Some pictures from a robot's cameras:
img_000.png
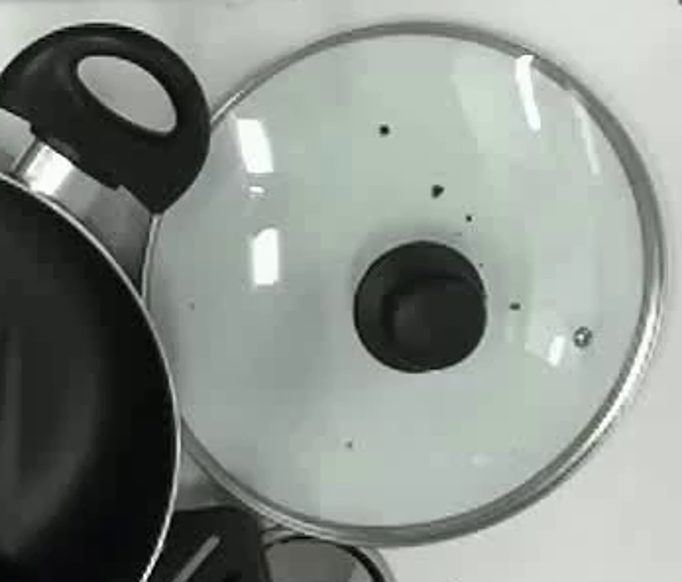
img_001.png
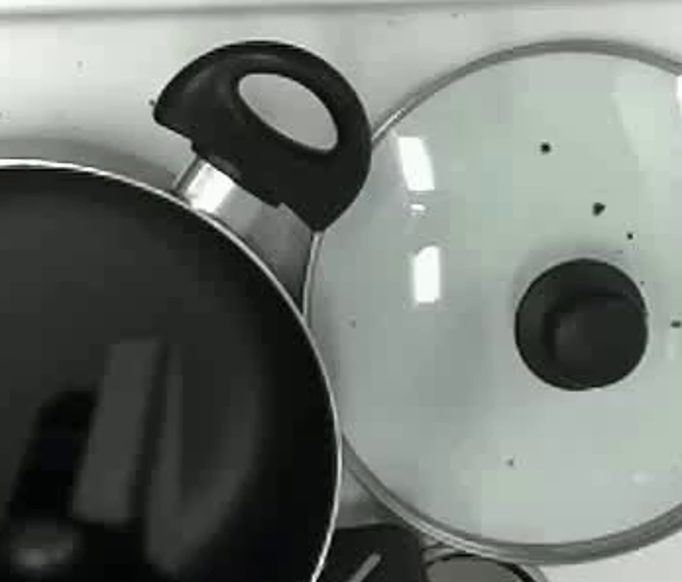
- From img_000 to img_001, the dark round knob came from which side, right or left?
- left
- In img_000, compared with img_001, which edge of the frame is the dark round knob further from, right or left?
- right
